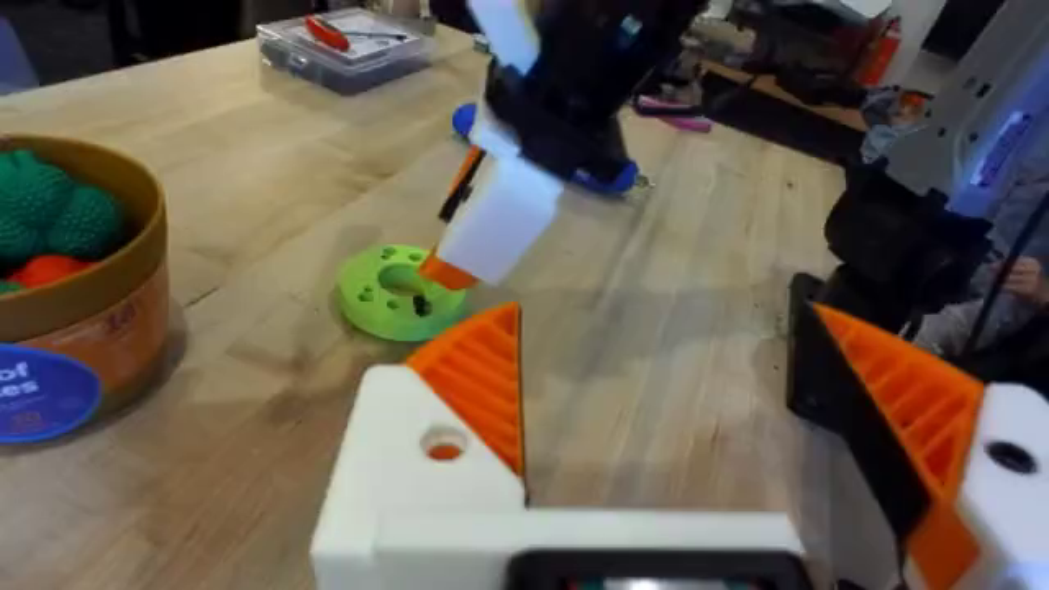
For my lab report, what is the width of the disc? Report lengths in cm.

8.7 cm

In terms of distance to the camera, which is greater: the disc or the bucket?

the disc

